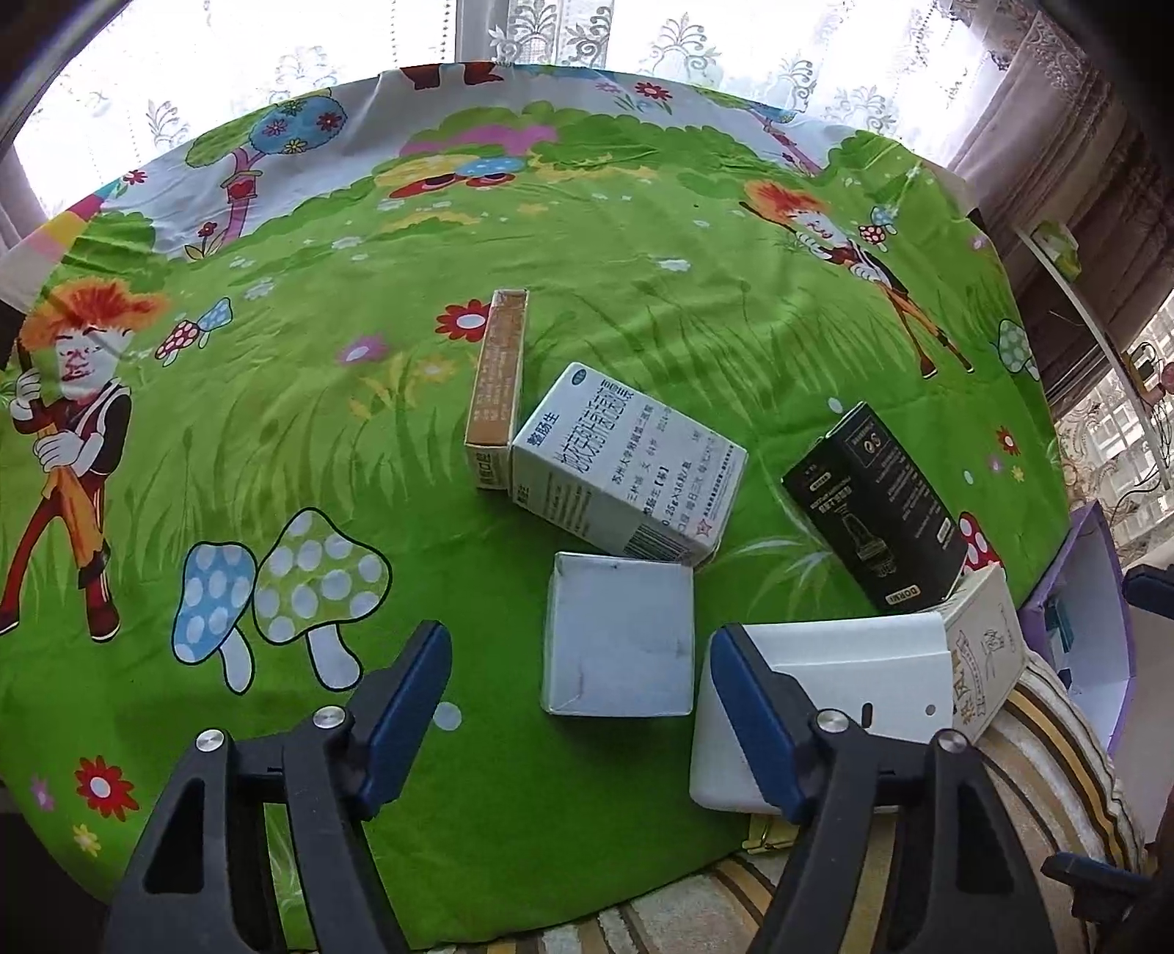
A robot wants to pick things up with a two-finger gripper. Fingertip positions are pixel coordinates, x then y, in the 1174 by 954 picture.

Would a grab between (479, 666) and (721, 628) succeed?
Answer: Yes

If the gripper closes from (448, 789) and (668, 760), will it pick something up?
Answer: No

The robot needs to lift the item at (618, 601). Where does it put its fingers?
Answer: [[511, 640], [699, 646]]

